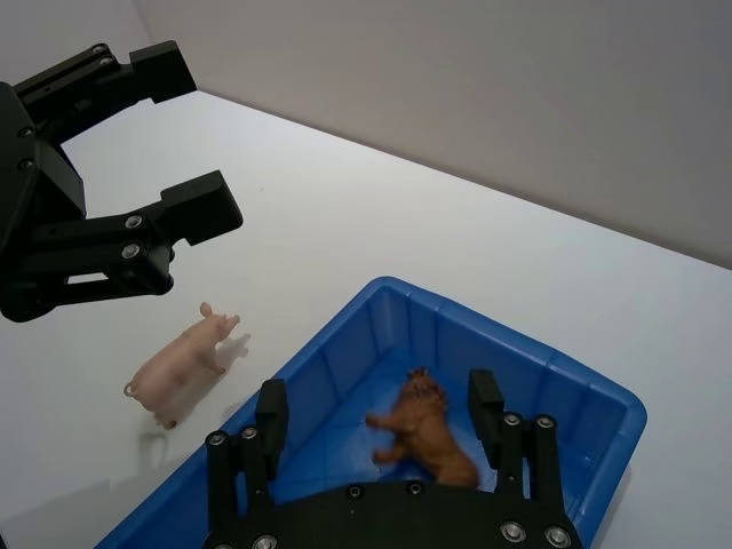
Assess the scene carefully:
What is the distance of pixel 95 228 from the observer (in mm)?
128

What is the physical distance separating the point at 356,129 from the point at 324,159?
0.065m

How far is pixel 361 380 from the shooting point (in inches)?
13.39

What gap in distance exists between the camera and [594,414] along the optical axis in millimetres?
249

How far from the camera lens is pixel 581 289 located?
381 millimetres

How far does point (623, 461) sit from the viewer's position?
21.5cm

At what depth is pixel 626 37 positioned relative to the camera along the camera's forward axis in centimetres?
33.9

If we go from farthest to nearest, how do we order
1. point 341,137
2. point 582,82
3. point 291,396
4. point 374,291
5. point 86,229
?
1. point 341,137
2. point 582,82
3. point 374,291
4. point 291,396
5. point 86,229

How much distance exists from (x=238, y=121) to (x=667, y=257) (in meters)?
0.575

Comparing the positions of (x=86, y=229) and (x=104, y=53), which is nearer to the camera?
(x=86, y=229)

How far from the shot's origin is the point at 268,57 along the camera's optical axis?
0.627 metres

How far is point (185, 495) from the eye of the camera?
23.7 centimetres

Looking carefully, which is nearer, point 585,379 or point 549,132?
point 585,379

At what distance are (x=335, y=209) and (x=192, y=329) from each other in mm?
220

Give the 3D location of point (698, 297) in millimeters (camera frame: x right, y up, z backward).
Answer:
(270, -18, -360)

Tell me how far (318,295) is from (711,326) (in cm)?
31.7

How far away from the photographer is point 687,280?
0.373 m

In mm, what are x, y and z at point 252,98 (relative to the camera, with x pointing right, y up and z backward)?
(-176, 277, -706)

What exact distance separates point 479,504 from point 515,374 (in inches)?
7.15

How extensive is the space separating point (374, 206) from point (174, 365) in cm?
26.7

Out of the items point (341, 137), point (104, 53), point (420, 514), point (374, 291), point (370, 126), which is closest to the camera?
point (420, 514)

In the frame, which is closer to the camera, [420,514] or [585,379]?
[420,514]

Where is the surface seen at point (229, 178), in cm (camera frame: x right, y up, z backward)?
(-17.0, 12.1, -56.7)
